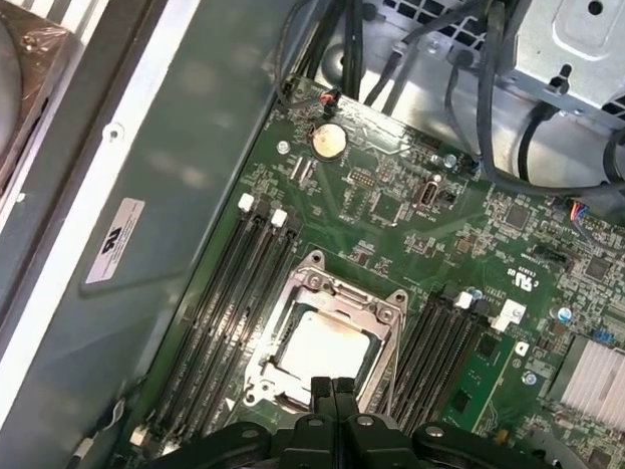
Distance of point (303, 424) from the lens?
[1] 5.8cm [2] 1.6cm [3] 3.0cm [4] 11.2cm
4
How far into the scene is point (20, 138), counting from the camera?
[1] 5.6cm [2] 55.8cm [3] 12.1cm [4] 26.0cm
4
Work out how far point (371, 241) is from the camera's viewpoint.
[1] 12.2cm [2] 24.0cm
2
Estimate the distance between the camera and point (392, 221).
[1] 34.9cm [2] 24.1cm
2
Compute the norm of the vector from point (303, 424) to point (17, 172).
[1] 53.0cm [2] 26.7cm
2
